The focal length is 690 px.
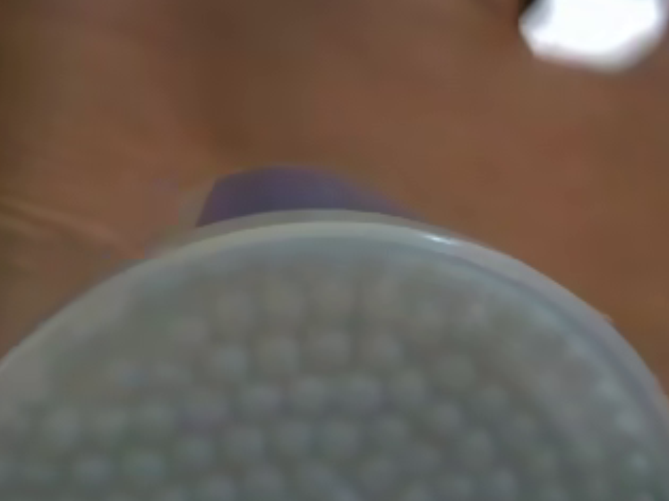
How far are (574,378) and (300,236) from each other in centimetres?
3.2

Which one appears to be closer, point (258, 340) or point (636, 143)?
point (258, 340)

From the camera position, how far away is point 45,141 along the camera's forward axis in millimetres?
448

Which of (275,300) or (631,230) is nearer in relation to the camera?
(275,300)

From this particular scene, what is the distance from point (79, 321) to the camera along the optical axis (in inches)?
2.63

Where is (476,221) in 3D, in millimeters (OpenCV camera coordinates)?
(105, -22, 516)

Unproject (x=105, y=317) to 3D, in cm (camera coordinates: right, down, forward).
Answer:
(-2.2, 0.7, 6.7)

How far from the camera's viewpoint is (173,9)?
1.571 feet

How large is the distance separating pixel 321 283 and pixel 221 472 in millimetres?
22

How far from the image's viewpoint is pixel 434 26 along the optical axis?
0.526 meters

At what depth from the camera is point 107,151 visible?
45.7 cm

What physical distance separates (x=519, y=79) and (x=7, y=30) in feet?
1.226

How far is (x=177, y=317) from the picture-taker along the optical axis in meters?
0.068

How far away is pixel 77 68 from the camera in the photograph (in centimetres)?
45.8

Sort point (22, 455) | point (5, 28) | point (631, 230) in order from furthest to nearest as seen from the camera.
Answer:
point (631, 230), point (5, 28), point (22, 455)

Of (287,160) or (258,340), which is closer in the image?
(258,340)

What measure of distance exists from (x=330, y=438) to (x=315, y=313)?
0.013 meters

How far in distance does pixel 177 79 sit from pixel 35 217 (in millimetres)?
133

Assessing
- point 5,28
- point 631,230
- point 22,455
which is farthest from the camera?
point 631,230

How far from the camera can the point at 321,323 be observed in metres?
0.070

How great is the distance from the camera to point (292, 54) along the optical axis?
496 mm

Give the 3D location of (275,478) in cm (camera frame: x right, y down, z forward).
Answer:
(-0.6, 2.3, 7.0)
